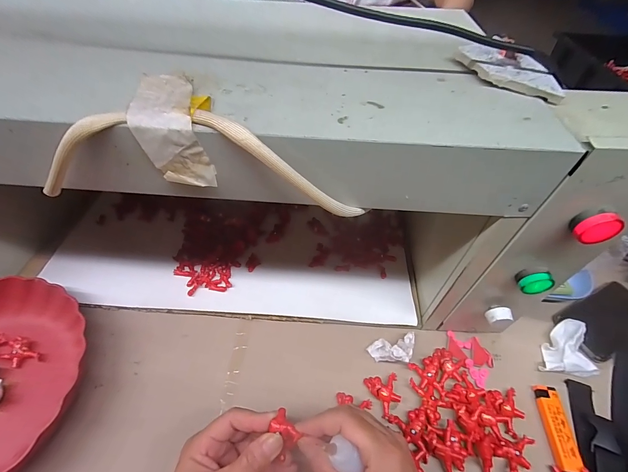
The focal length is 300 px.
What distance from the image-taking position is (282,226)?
0.48 meters

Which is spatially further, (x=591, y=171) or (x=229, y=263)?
(x=229, y=263)

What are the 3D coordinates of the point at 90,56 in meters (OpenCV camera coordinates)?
(-0.364, -0.293, 0.493)

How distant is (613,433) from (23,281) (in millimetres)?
719

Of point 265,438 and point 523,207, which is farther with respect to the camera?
point 265,438

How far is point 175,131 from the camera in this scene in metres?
0.19

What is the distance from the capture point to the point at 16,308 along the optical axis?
0.40 m

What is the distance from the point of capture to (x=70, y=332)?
0.38m

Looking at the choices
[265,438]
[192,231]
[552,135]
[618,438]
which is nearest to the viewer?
[552,135]

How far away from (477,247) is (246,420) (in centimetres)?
25.6

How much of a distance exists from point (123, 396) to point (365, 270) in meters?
0.34

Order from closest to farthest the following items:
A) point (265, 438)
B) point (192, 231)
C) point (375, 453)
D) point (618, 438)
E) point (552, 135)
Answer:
1. point (552, 135)
2. point (375, 453)
3. point (265, 438)
4. point (618, 438)
5. point (192, 231)

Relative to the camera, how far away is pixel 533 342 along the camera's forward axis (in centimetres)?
39.7

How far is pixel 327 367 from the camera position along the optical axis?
1.262 feet

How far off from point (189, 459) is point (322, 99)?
30.4 centimetres

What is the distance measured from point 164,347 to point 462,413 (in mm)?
356

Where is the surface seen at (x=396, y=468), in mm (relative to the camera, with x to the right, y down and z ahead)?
(59, 166, 217)

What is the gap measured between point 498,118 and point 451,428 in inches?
11.86

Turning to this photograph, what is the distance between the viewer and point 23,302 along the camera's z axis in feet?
1.31

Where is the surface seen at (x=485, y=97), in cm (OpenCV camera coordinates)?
(12.9, -10.4, 22.8)

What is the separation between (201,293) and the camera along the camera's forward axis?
16.08 inches

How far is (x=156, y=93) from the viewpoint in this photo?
0.714ft
